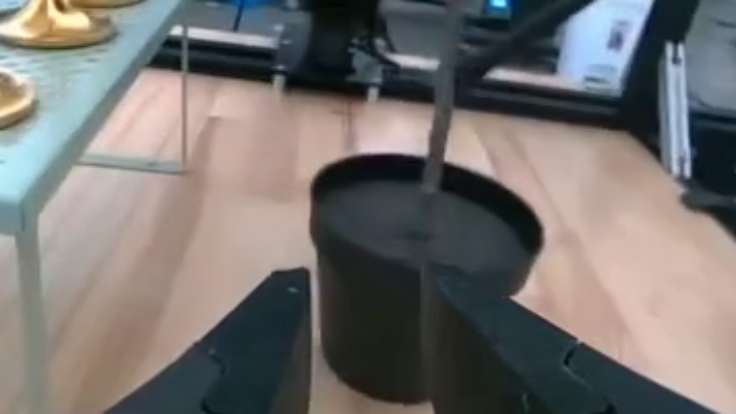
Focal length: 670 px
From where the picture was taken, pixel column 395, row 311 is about 32 cm away.
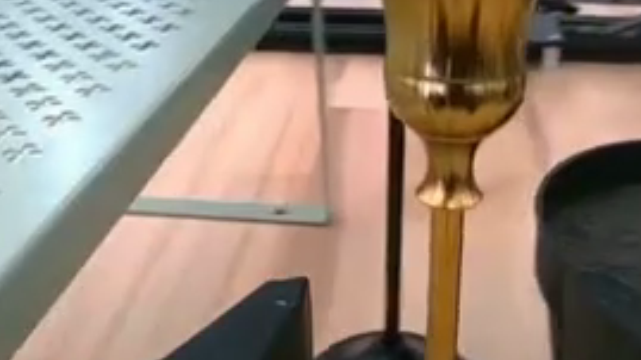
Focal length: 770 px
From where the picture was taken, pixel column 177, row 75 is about 18 cm away.
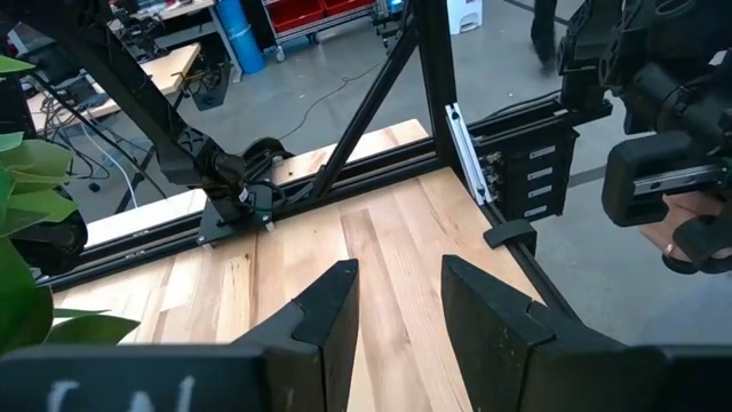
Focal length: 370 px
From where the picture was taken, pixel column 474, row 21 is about 334 cm away.
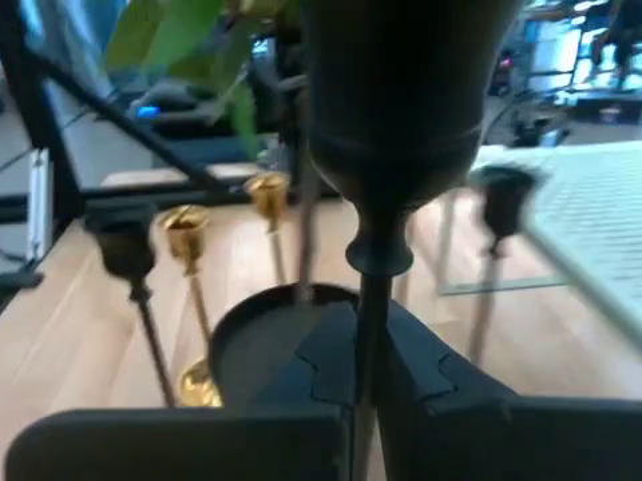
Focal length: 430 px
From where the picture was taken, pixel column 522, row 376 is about 37 cm away.
